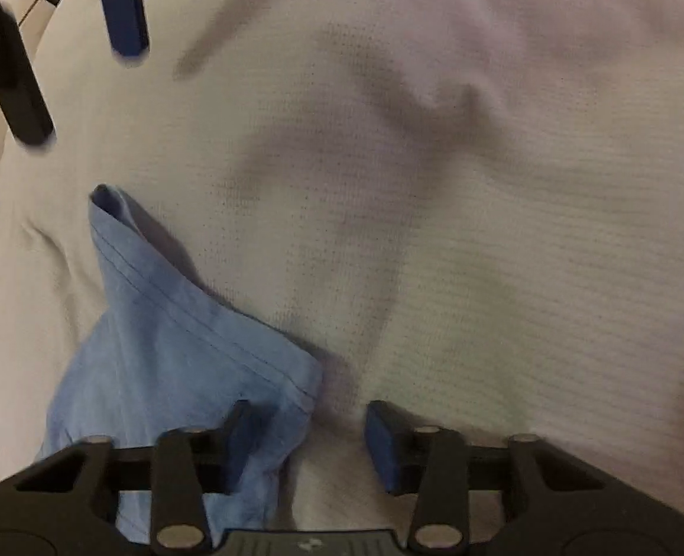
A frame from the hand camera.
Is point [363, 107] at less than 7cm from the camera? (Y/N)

N

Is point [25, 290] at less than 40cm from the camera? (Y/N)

Y

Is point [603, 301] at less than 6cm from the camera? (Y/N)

N

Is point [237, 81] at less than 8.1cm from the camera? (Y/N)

N

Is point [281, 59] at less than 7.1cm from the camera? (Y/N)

N

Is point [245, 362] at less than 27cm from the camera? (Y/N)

Y

